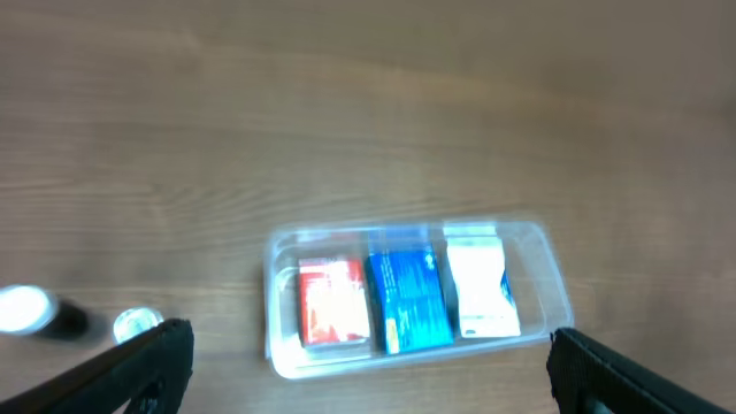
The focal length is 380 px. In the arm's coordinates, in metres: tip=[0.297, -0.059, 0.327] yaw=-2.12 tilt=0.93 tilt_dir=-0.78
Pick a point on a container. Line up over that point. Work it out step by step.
Container: at (343, 242)
Spot straight below the gripper: (275, 371)
Offset right in the image ≈ 0.067 m
Offset up in the image ≈ 0.150 m
Image right, in the arm's axes = (cos(yaw), sin(yaw)) = (cos(-2.12), sin(-2.12)) = (-0.522, -0.853)
Image up, in the arm's axes = (-sin(yaw), cos(yaw)) = (0.853, -0.522)
Move = offset right · image right + offset up · image up = 0.067 · (-0.522, -0.853) + 0.150 · (0.853, -0.522) = (0.093, -0.135) m
Goal = tip + move = (0.297, -0.059) + (0.093, -0.135) = (0.390, -0.194) m
Distance to move = √(0.093² + (-0.135)²) = 0.164 m
Lined up before moving (within 0.02 m)? 0.164 ≥ 0.02, so no
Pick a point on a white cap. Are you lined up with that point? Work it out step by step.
White cap: at (29, 305)
Spot straight below the gripper: (275, 371)
Offset right in the image ≈ -0.186 m
Offset up in the image ≈ 0.039 m
Image right, in the arm's axes = (cos(yaw), sin(yaw)) = (cos(-2.12), sin(-2.12)) = (-0.522, -0.853)
Image up, in the arm's axes = (-sin(yaw), cos(yaw)) = (0.853, -0.522)
Move = offset right · image right + offset up · image up = -0.186 · (-0.522, -0.853) + 0.039 · (0.853, -0.522) = (0.130, 0.138) m
Goal = tip + move = (0.297, -0.059) + (0.130, 0.138) = (0.427, 0.079) m
Distance to move = √(0.130² + 0.138²) = 0.190 m
Lined up (within 0.02 m)? 0.190 ≥ 0.02, so no
